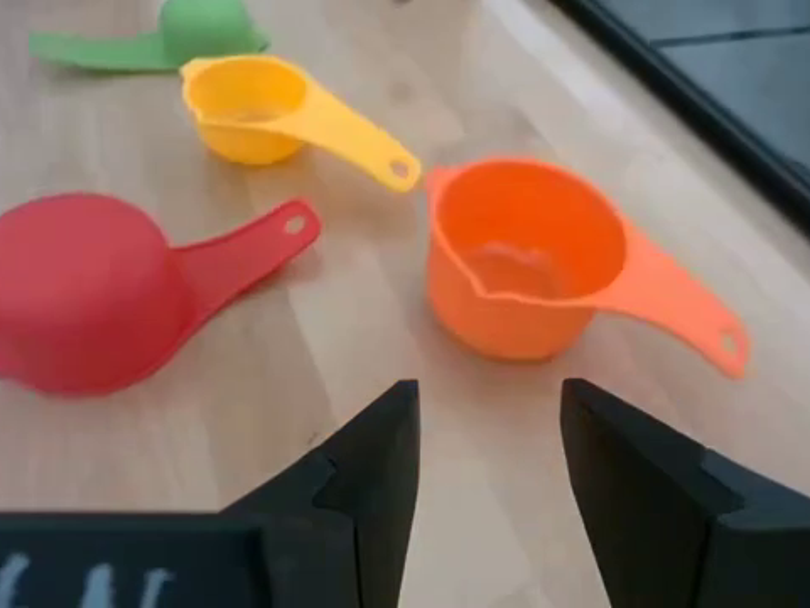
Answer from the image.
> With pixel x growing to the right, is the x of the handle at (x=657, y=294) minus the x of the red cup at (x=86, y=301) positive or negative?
positive
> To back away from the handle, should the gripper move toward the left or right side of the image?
left
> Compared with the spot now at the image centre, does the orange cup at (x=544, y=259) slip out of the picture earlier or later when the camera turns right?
later
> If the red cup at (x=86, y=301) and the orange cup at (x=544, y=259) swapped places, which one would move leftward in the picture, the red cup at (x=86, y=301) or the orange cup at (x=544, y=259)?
the orange cup
